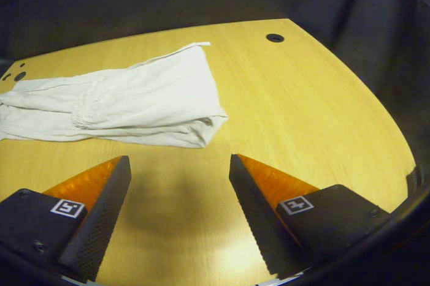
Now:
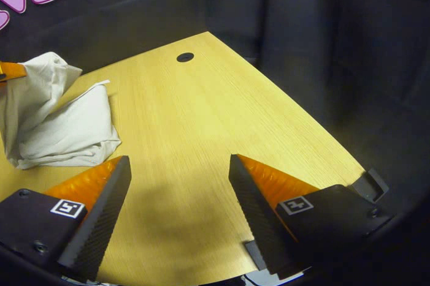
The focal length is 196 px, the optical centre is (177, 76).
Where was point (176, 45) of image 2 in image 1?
[262, 24]
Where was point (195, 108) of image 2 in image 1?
[305, 92]
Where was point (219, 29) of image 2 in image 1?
[303, 19]
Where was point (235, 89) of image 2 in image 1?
[335, 81]
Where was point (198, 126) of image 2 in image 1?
[312, 111]
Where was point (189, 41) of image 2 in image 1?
[275, 23]
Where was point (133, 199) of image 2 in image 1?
hidden
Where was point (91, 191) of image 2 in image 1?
on the gripper
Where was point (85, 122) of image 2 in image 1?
[182, 89]
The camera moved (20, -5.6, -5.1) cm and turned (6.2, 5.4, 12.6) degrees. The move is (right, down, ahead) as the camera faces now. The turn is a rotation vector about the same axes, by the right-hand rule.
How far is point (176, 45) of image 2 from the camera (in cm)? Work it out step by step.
Match in image 1: (262, 24)
Lens distortion: too large to triangulate
Depth by eye ≈ 70.3 cm
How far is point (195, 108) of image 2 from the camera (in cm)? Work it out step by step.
Match in image 1: (305, 92)
Lens distortion: too large to triangulate
Depth by eye ≈ 41.7 cm
